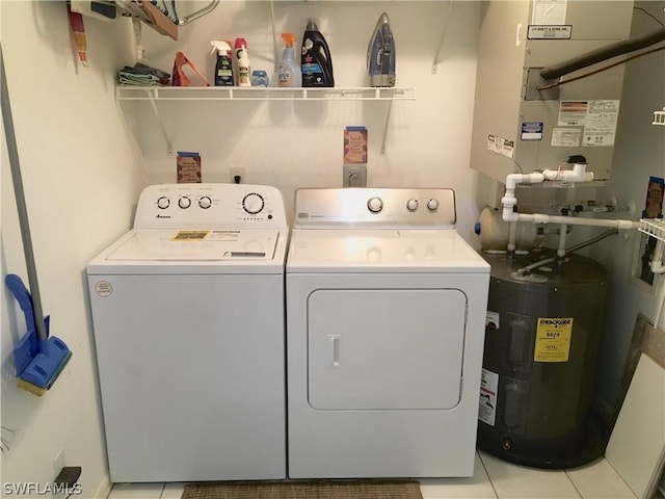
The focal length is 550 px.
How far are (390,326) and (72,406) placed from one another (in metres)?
1.05

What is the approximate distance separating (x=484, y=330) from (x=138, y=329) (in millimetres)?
1195

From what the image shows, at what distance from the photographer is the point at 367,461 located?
2035 millimetres

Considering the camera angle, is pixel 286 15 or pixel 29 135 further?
pixel 286 15

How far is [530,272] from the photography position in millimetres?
2084

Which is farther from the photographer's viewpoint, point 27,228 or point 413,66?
point 413,66

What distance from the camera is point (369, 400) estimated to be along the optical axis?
196 centimetres

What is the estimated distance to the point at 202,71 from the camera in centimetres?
239

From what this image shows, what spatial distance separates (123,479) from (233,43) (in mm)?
1783

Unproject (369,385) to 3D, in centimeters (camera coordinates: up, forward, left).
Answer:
(-47, 194, -13)

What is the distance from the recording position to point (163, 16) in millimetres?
1979

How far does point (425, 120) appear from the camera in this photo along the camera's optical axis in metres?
2.47

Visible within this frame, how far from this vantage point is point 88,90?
187cm

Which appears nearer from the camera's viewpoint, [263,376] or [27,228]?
[27,228]

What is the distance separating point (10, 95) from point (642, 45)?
5.79 ft

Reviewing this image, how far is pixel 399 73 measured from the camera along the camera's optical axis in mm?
2410

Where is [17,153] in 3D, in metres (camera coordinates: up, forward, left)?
(0.22, 1.27, 0.72)

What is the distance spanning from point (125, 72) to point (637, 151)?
201 centimetres

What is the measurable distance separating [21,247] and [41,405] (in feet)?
1.50

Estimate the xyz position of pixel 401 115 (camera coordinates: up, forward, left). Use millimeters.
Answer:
(595, 2471, -308)

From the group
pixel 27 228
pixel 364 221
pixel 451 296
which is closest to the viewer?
pixel 27 228

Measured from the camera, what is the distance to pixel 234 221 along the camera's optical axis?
7.38 feet

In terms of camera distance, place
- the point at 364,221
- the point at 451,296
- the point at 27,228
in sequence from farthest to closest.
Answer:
the point at 364,221
the point at 451,296
the point at 27,228
